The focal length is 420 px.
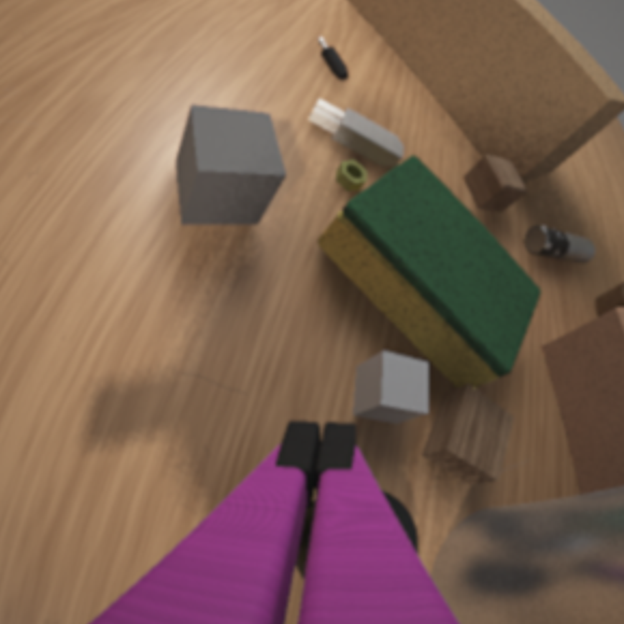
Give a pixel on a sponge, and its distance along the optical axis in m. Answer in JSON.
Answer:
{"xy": [435, 272], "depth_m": 0.149}

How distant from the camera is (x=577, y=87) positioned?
0.187 metres

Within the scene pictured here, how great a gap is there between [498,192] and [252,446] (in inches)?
7.27

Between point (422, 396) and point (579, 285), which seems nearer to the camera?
point (422, 396)

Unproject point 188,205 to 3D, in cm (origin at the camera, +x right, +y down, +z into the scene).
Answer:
(-4.2, -3.5, 13.6)

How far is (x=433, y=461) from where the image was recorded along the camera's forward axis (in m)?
0.149

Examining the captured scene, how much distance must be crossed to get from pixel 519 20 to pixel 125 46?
23.2 cm

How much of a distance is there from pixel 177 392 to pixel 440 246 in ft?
0.355

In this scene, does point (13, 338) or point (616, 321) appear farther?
point (616, 321)

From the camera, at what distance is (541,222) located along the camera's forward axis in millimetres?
259

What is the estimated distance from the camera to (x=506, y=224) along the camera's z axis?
23.7 cm

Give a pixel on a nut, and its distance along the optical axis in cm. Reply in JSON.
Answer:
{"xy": [345, 179], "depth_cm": 18.4}

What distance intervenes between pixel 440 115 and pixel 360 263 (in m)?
0.170

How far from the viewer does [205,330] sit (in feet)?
0.444

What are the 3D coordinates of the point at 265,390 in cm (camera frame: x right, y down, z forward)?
(-1.5, 2.6, 13.6)

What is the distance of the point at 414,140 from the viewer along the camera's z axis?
0.756 ft

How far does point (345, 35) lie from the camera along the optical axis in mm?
255

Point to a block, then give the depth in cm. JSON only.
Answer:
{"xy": [390, 388], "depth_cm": 13.3}

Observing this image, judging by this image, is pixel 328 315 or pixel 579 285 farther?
pixel 579 285

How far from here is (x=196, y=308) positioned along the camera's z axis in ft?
0.449

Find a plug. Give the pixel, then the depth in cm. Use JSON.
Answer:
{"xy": [360, 134], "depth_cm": 19.2}

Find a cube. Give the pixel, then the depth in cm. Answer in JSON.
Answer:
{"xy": [227, 166], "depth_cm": 12.6}
